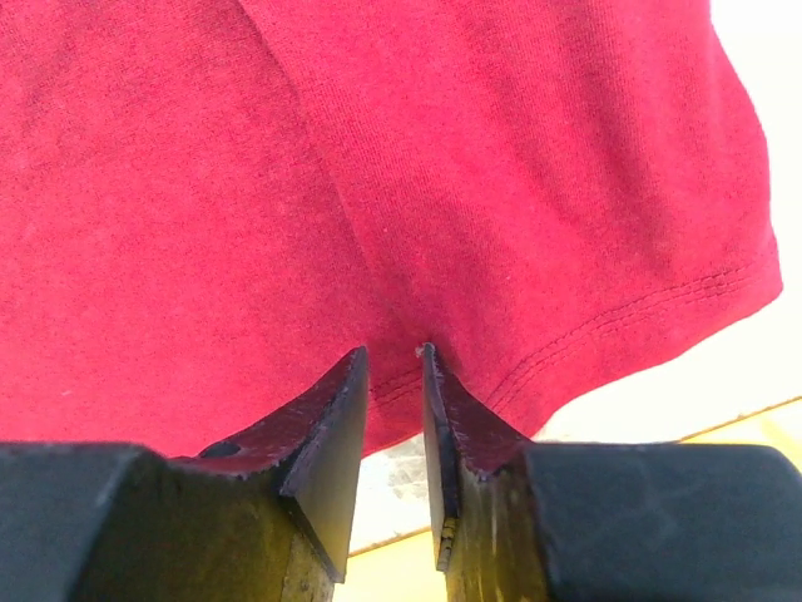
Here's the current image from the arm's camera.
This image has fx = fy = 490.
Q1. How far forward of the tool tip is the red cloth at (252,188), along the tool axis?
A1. Roughly 1.0 in

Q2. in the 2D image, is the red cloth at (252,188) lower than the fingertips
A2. No

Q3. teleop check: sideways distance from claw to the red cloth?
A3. Left: 1.5 in

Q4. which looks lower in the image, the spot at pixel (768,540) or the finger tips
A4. The spot at pixel (768,540)

